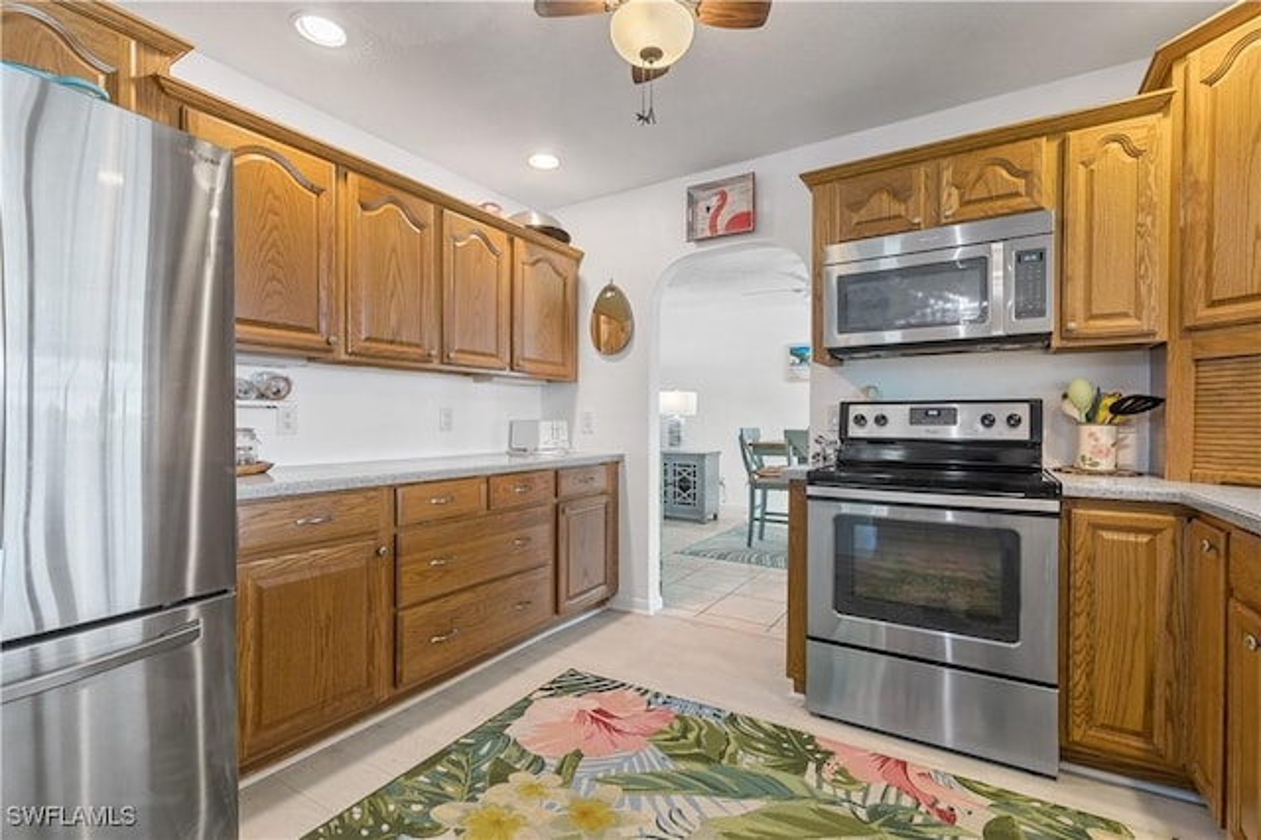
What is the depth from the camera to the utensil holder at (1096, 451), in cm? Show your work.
Edge pixels: (1095, 423), (1095, 472)
True size across the view ~ 18.6 cm
Size in the image = 472 - 423 = 49 px
Focal length ~ 570 px
Distance = focal length * true size / size in the image = 570 * 18.6 / 49 = 216.4 cm
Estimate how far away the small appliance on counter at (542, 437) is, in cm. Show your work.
Edge pixels: (507, 436), (570, 436)
True size across the view ~ 37.1 cm
Size in the image = 570 - 507 = 63 px
Distance = focal length * true size / size in the image = 570 * 37.1 / 63 = 335.7 cm
